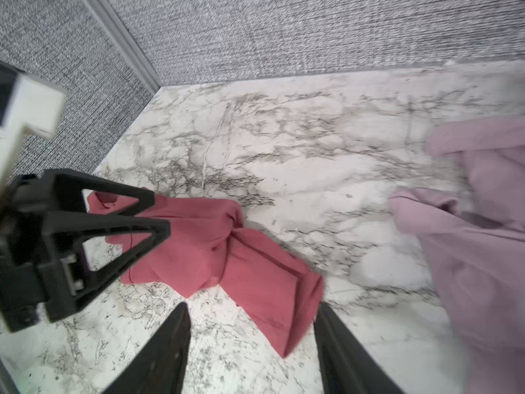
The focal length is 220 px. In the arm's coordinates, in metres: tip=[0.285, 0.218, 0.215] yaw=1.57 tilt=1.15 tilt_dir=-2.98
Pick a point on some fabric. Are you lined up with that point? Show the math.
Fabric: pixel (502, 257)
Where the gripper would land if lowered vertically: (314, 348)
Gap right in the picture ≈ 0.171 m
Gap up in the picture ≈ 0.049 m
Picture right, in the arm's axes = (cos(yaw), sin(yaw)) = (cos(1.57), sin(1.57)) = (0.001, 1.000)
Picture up, in the arm's axes = (-sin(yaw), cos(yaw)) = (-1.000, 0.001)
Move = gap right × picture right + gap up × picture up = 0.171 × (0.001, 1.000) + 0.049 × (-1.000, 0.001) = (-0.049, 0.171) m
New position = tip + move = (0.285, 0.218) + (-0.049, 0.171) = (0.236, 0.389) m
Distance to move = √((-0.049)² + 0.171²) = 0.178 m
Lined up (within 0.02 m)? 0.178 ≥ 0.02, so no
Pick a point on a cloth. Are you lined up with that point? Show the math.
Cloth: pixel (211, 252)
Where the gripper would land if lowered vertically: (314, 348)
Gap right in the picture ≈ -0.102 m
Gap up in the picture ≈ 0.093 m
Picture right, in the arm's axes = (cos(yaw), sin(yaw)) = (cos(1.57), sin(1.57)) = (0.001, 1.000)
Picture up, in the arm's axes = (-sin(yaw), cos(yaw)) = (-1.000, 0.001)
Move = gap right × picture right + gap up × picture up = -0.102 × (0.001, 1.000) + 0.093 × (-1.000, 0.001) = (-0.093, -0.102) m
New position = tip + move = (0.285, 0.218) + (-0.093, -0.102) = (0.192, 0.116) m
Distance to move = √((-0.093)² + (-0.102)²) = 0.138 m
Lined up (within 0.02 m)? 0.138 ≥ 0.02, so no
